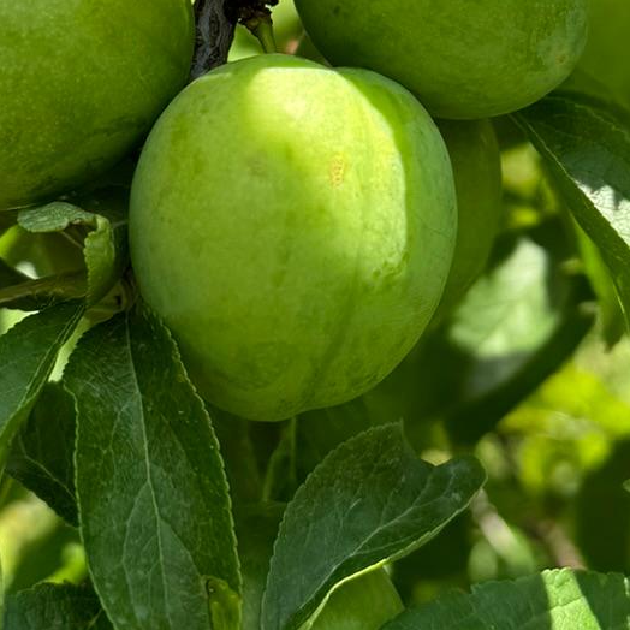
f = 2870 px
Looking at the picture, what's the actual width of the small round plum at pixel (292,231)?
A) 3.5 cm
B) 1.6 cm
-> A) 3.5 cm
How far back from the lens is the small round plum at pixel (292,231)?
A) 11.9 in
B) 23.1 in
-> A) 11.9 in
